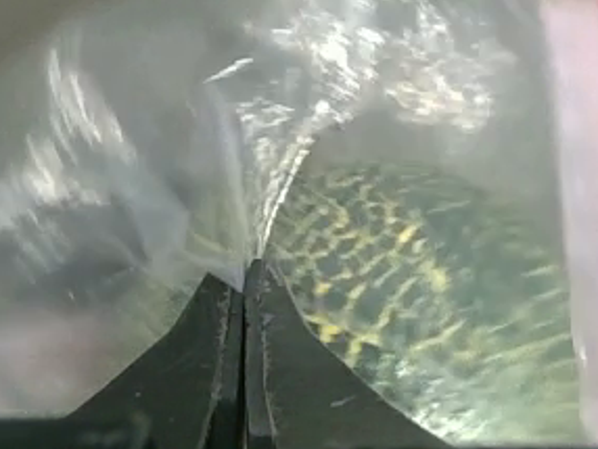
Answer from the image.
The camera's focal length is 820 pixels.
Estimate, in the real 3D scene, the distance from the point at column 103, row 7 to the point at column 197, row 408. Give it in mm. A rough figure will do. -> around 188 mm
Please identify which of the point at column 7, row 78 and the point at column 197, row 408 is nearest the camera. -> the point at column 197, row 408
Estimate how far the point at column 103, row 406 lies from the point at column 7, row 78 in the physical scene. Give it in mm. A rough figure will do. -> around 166 mm
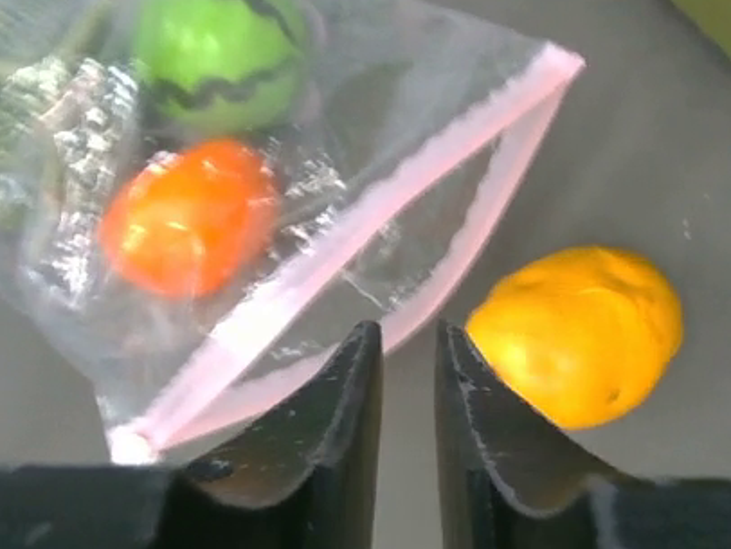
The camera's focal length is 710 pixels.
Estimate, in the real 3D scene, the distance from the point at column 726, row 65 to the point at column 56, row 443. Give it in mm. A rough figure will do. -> around 388 mm
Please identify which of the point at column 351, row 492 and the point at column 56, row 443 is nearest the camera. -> the point at column 351, row 492
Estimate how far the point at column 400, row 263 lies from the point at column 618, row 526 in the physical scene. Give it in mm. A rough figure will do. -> around 300 mm
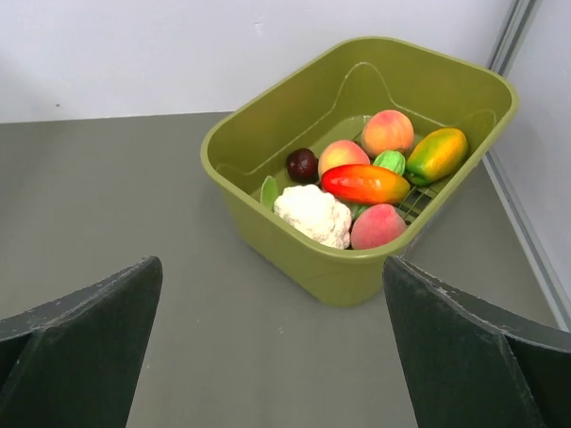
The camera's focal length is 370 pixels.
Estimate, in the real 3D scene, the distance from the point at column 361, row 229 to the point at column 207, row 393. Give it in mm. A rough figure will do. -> around 270 mm
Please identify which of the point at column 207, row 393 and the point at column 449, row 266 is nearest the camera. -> the point at column 207, row 393
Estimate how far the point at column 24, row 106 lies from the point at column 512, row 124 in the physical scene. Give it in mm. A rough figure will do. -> around 945 mm
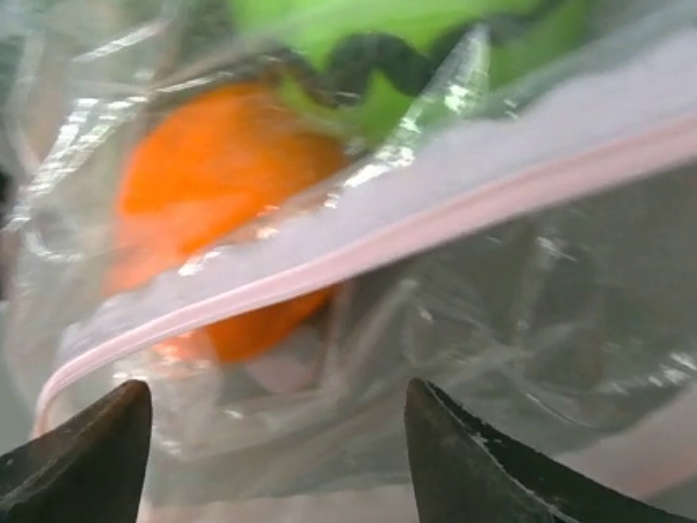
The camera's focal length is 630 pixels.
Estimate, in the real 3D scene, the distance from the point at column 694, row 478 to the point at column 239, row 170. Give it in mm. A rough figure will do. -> around 136 mm
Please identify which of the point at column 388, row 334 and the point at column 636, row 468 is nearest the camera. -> the point at column 636, row 468
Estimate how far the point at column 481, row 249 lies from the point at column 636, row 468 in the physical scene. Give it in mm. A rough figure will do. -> around 73 mm
